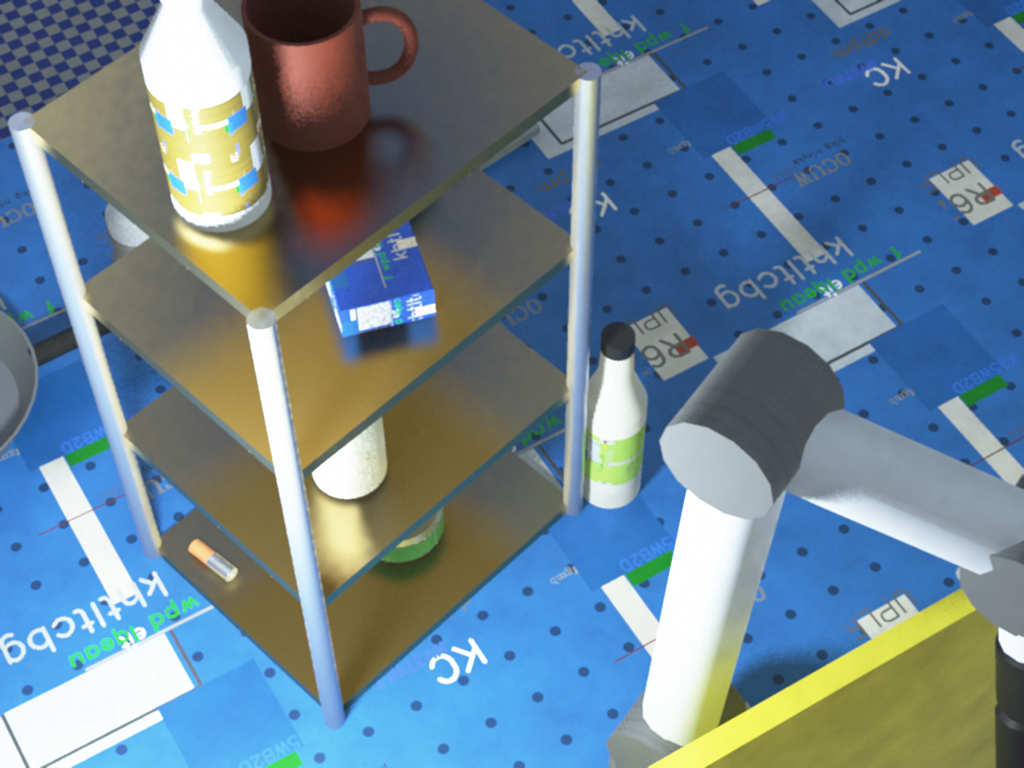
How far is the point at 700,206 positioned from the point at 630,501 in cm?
38.4

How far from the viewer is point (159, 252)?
149.5 cm

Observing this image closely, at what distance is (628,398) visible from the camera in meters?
1.685

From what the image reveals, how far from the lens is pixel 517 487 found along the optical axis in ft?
5.935

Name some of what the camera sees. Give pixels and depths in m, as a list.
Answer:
- battery (213,560): 1.748 m
- mug (318,74): 1.245 m

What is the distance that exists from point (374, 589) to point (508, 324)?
34.0cm

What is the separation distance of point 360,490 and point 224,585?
0.814 feet

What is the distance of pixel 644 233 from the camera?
201.1 centimetres

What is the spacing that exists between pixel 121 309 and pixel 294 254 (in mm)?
266

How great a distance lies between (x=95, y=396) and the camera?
5.161ft

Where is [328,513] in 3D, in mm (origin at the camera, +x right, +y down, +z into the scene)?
(-152, 107, 1572)

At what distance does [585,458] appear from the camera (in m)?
1.764

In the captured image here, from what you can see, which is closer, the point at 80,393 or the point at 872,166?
the point at 80,393

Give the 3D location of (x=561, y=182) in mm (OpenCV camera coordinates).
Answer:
(53, -218, 2055)

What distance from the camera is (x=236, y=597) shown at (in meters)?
1.741

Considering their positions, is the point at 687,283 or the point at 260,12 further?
the point at 687,283

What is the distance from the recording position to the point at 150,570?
177.3 cm

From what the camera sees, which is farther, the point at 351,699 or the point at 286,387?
the point at 351,699
